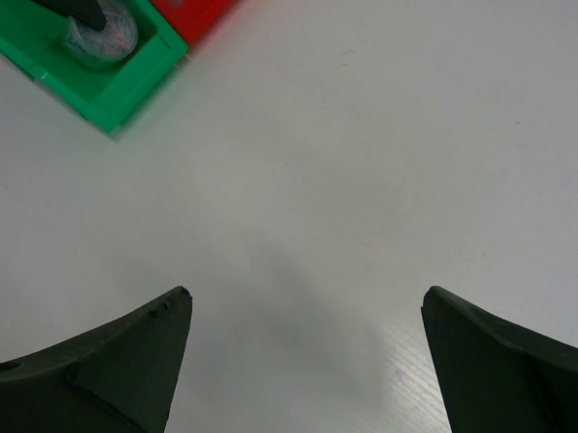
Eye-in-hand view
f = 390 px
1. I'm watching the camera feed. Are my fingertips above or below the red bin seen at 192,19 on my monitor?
Below
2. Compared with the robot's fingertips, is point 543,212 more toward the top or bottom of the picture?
Top
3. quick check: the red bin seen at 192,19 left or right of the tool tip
Left
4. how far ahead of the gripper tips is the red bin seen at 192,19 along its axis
13.2 inches
